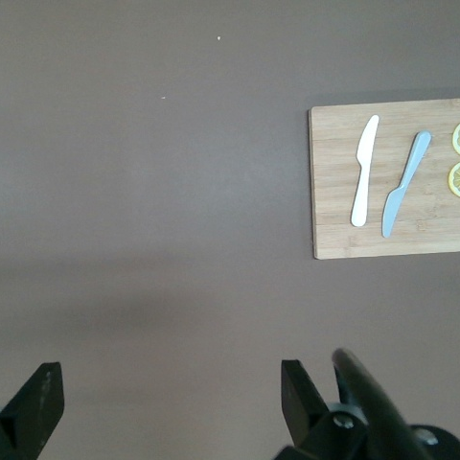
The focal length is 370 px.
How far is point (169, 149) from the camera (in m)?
0.59
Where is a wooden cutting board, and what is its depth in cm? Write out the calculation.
Pixel: (437, 220)
Edge pixels: (403, 101), (411, 253)
Apparent size = √((411 - 403)² + (253 - 101)²) = 152 px
Physical size ≈ 23.6 cm
Distance = focal length · physical size / apparent size = 370 · 23.6 / 152 = 57.4 cm
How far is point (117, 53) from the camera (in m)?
0.58
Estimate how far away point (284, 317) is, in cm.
60.3
